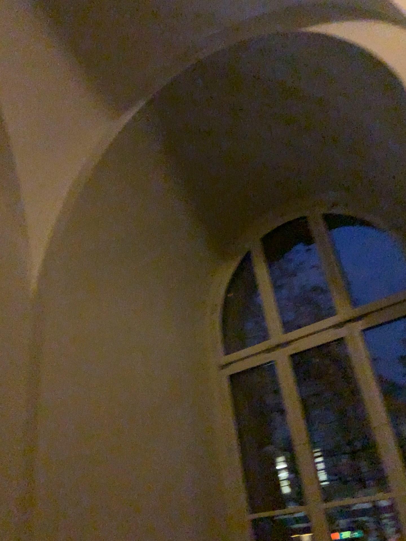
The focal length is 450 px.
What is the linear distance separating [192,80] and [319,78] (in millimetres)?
830

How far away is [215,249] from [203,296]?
1.36 ft

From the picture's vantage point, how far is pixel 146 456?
2885mm

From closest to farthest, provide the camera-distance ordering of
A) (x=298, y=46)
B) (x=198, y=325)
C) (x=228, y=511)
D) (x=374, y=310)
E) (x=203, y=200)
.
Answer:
(x=298, y=46), (x=374, y=310), (x=228, y=511), (x=203, y=200), (x=198, y=325)

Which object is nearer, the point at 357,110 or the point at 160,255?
the point at 357,110

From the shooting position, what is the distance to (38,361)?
105 inches

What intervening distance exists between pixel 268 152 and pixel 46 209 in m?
1.61

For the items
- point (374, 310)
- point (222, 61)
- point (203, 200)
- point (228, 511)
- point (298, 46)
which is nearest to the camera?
point (298, 46)

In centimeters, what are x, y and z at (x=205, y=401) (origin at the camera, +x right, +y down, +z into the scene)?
(2, 104, 342)

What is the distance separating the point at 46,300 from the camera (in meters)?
2.89

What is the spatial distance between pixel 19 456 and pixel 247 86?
2470 mm

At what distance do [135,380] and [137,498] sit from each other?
0.73 metres

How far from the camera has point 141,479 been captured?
110 inches

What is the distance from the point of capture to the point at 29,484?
7.70ft

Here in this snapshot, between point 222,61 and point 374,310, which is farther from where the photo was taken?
point 374,310

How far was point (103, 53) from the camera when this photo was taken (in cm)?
280

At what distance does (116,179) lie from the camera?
3.19m

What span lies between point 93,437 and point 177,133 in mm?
2042

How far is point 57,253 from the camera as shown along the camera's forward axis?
3016 millimetres

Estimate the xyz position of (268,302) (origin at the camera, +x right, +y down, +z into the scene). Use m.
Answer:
(0.50, 0.28, 3.37)

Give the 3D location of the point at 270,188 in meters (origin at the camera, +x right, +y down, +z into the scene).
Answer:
(0.54, -0.61, 3.56)

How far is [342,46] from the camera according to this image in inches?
80.7

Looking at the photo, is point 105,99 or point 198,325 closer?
point 105,99
